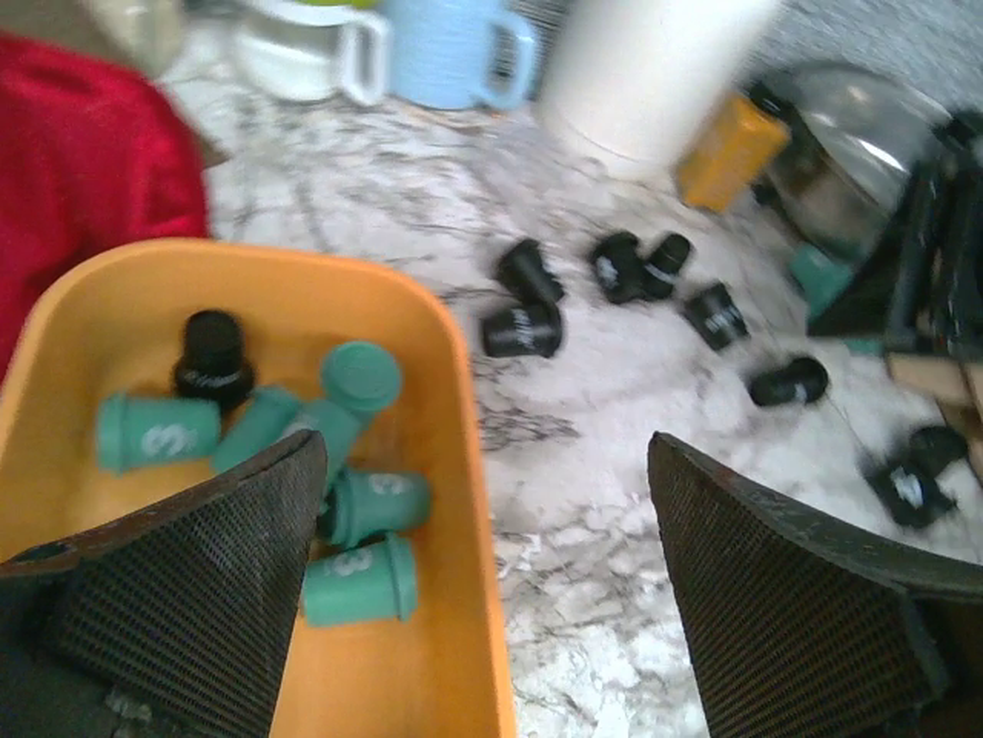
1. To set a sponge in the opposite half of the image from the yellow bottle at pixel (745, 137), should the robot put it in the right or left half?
left
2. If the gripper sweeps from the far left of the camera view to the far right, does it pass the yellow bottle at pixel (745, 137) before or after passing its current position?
after
